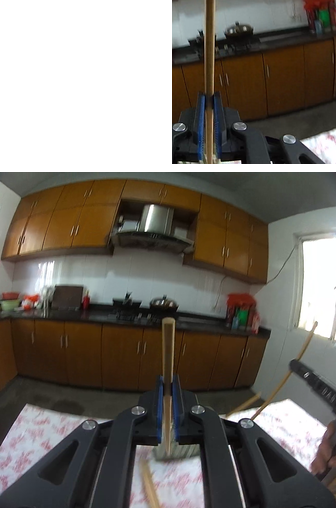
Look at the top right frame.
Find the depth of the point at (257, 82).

Roughly 1.470 m.

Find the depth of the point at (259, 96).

Roughly 1.528 m.

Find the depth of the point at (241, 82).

Roughly 1.450 m.

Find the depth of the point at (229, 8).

Roughly 1.720 m.

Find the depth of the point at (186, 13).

Roughly 1.665 m.

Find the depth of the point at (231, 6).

Roughly 1.716 m.

